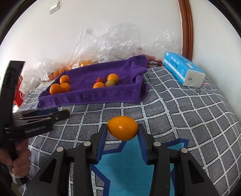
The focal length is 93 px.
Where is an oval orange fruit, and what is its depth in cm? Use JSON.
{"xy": [123, 129], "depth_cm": 9.7}
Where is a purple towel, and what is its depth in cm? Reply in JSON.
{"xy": [93, 96], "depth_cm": 20.6}
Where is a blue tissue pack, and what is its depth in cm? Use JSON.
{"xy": [182, 69], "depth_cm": 20.9}
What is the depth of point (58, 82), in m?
0.316
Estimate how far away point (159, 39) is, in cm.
36.4
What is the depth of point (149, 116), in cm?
16.3
